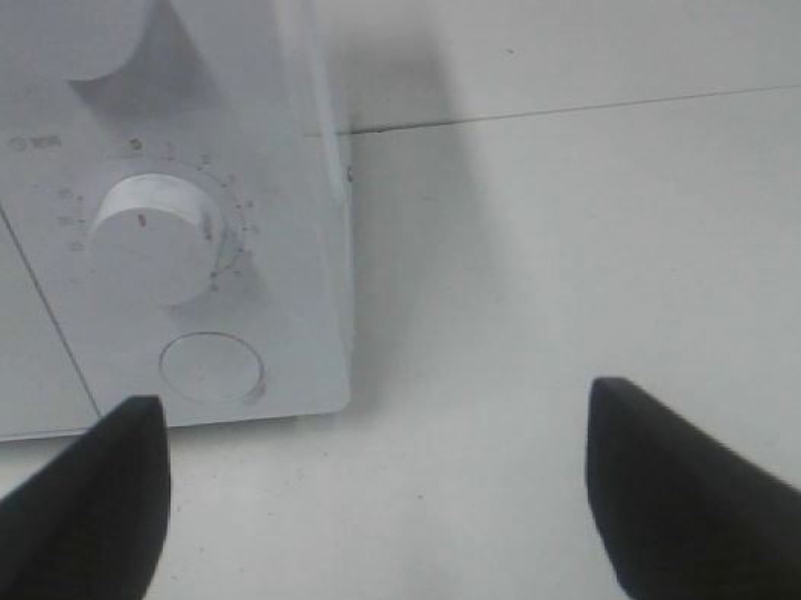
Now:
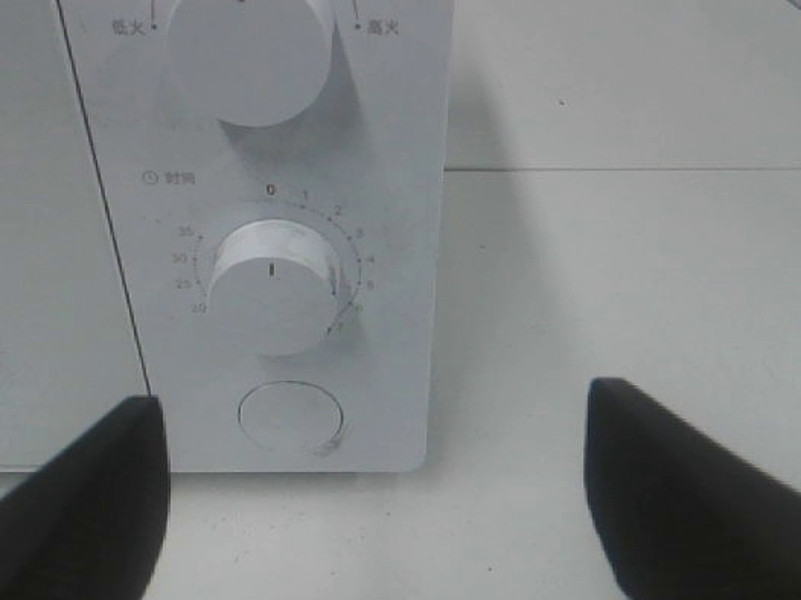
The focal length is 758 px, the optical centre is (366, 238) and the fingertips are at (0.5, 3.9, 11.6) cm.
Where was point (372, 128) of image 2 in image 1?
[216, 74]
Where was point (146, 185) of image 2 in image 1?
[16, 151]
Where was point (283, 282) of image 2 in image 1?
[156, 231]
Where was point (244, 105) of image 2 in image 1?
[72, 59]
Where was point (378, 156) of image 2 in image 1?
[229, 101]
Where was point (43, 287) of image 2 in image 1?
out of view
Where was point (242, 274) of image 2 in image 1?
[115, 227]
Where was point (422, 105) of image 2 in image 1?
[258, 44]
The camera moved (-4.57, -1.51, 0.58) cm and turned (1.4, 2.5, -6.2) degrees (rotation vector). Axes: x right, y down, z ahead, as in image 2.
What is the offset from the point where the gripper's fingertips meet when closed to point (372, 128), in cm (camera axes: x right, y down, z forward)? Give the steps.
Same point in image 1: (216, 74)
Lens distortion: small
Corrected for the turn = (216, 74) rotated by (-1.4, -2.5, 6.2) degrees = (200, 75)
Parallax in x = 200 - 372 = -172 px
Pixels from centre = 200 - 366 = -166 px
Depth = (focal length * move right - pixels from centre * move ahead) / parallax = (758 * (-4.57) - (-166) * 0.58) / (-172) = (-3464.06 - (-96.28)) / (-172) = -3367.78 / (-172) = 19.6 cm
Right of the camera = (x - centre x) * depth / focal length = (372 - 366) * 19.6 / 758 = 0.2 cm
Down from the camera = (y - centre y) * depth / focal length = (128 - 238) * 19.6 / 758 = -2.8 cm
From the fingertips = (right, down, depth) - fingertips = (0.2, -2.8, 19.6) - (0.5, 3.9, 11.6) = (-0.3, -6.7, 8.0) cm
Between the fingers? no
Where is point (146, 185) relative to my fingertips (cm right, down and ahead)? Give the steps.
Same point in image 1: (16, 151)
Lens distortion: small
Corrected for the turn = (16, 151) rotated by (-1.4, -2.5, 6.2) degrees = (-13, 128)
Parallax in x = -13 - 146 = -159 px
Pixels from centre = -13 - 366 = -379 px
Depth = (focal length * move right - pixels from centre * move ahead) / parallax = (758 * (-4.57) - (-379) * 0.58) / (-159) = (-3464.06 - (-219.82)) / (-159) = -3244.24 / (-159) = 20.4 cm
Right of the camera = (x - centre x) * depth / focal length = (146 - 366) * 20.4 / 758 = -5.9 cm
Down from the camera = (y - centre y) * depth / focal length = (185 - 238) * 20.4 / 758 = -1.4 cm
From the fingertips = (right, down, depth) - fingertips = (-5.9, -1.4, 20.4) - (0.5, 3.9, 11.6) = (-6.4, -5.3, 8.8) cm
Between the fingers? no
